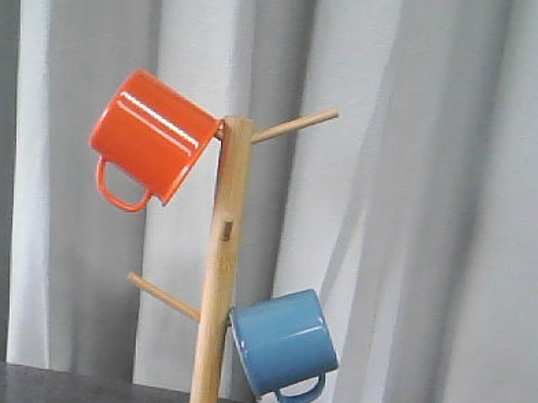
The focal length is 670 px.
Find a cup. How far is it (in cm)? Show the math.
Pixel: (280, 332)
Edges: (241, 364), (329, 337)
Size in pixels = √((329 − 241)² + (364 − 337)²) = 92 px
Real size ≈ 6.8 cm
Distance from the camera = focal length × real size / size in pixels = 670 × 6.8 / 92 = 49.5 cm
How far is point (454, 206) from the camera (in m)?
0.641
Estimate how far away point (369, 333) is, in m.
0.672
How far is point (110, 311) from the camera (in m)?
0.719
